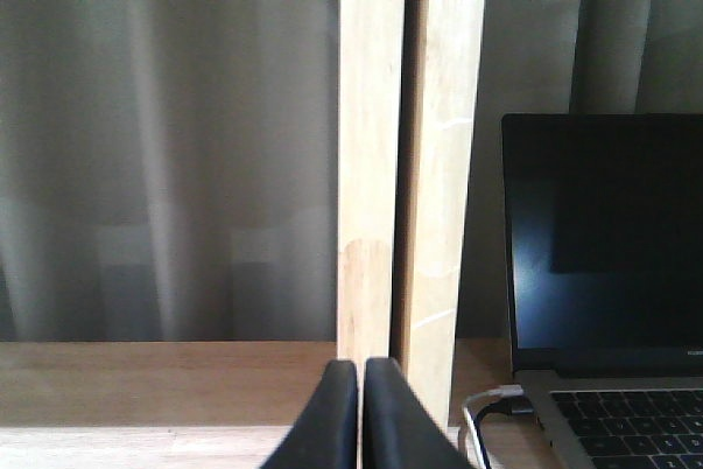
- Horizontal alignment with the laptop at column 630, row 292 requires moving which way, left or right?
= right
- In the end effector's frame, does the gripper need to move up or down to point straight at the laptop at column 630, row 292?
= down
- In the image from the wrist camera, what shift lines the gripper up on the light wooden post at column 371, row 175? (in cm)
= right: 1, up: 2
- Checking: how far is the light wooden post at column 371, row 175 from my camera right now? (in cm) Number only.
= 21
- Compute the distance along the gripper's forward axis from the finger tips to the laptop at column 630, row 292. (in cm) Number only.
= 31
